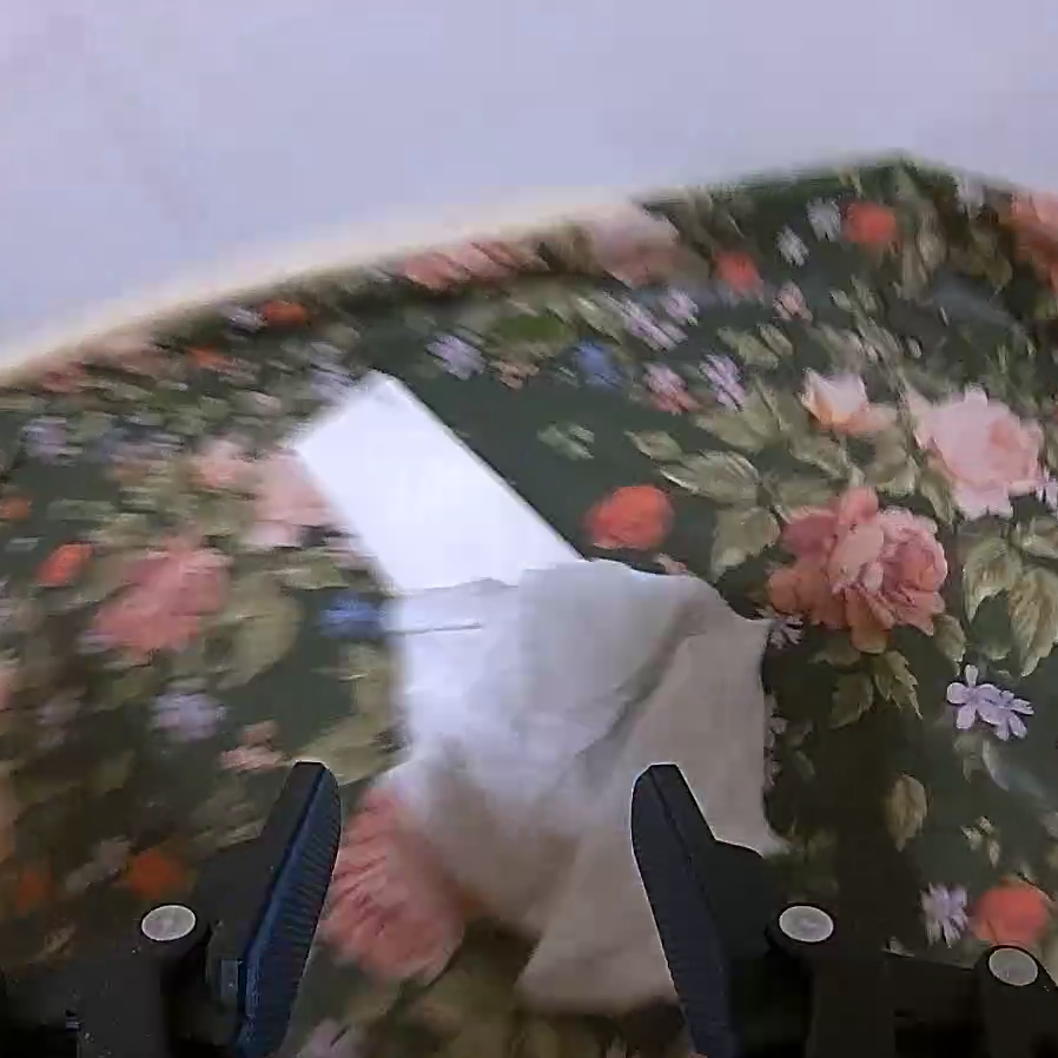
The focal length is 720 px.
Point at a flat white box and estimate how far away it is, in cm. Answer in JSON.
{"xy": [428, 500], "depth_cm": 23.5}
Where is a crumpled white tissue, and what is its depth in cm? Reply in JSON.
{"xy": [595, 722], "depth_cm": 18.5}
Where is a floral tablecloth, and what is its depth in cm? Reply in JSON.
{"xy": [911, 559], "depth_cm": 19.4}
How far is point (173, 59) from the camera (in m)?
0.211
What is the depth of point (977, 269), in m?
0.218
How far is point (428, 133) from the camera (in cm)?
24.2
